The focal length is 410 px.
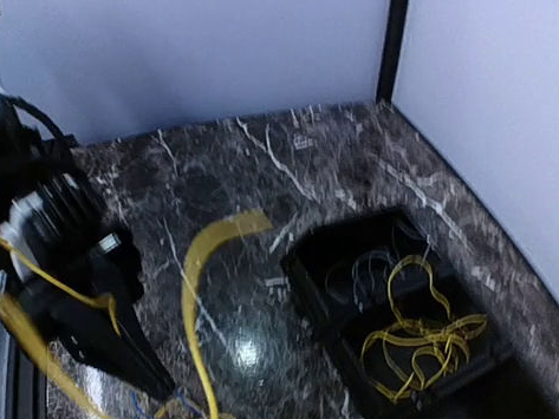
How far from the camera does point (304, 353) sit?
0.453 metres

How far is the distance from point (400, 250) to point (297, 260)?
148mm

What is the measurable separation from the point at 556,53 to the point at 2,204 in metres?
0.665

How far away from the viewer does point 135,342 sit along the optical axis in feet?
0.663

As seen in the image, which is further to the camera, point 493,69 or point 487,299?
point 493,69

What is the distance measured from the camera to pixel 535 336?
18.24 inches

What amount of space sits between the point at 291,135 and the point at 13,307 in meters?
0.651

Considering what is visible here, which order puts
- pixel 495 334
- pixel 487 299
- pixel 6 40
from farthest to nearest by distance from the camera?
pixel 6 40, pixel 487 299, pixel 495 334

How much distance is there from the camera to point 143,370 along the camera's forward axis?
19.7 cm

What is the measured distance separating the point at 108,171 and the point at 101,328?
0.557 meters

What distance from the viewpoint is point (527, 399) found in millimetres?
350

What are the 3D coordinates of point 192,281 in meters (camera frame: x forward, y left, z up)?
(0.521, 0.116, -0.095)

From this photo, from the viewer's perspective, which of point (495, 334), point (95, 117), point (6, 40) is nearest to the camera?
point (495, 334)

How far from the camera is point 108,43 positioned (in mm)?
680

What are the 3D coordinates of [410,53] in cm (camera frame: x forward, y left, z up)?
(82.5, -29.0, 34.8)

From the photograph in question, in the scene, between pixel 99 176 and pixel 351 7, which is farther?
pixel 351 7

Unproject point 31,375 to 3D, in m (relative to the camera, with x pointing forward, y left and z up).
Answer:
(0.402, 0.305, -0.201)

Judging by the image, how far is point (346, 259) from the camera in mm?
550

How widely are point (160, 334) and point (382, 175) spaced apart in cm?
45.8

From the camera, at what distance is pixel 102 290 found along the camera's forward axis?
0.208 m

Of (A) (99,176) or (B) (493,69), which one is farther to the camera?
(A) (99,176)

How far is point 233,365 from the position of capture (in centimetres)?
43.8

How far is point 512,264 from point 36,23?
36.02 inches
